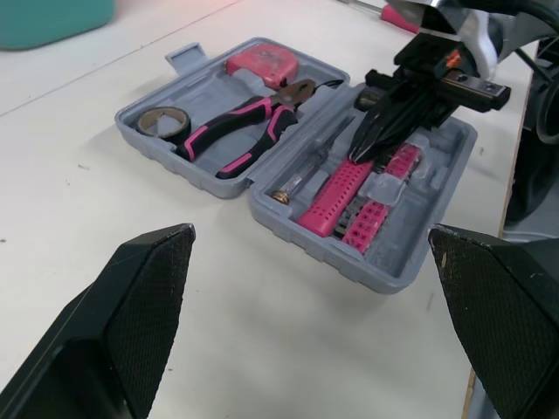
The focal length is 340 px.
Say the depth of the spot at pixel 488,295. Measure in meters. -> 0.073 m
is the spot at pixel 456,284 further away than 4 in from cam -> no
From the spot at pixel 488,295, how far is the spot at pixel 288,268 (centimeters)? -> 15.5 cm
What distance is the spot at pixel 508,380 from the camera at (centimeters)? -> 6.7 cm
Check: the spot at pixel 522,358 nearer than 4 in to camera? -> yes
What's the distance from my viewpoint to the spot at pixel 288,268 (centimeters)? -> 22.2 cm
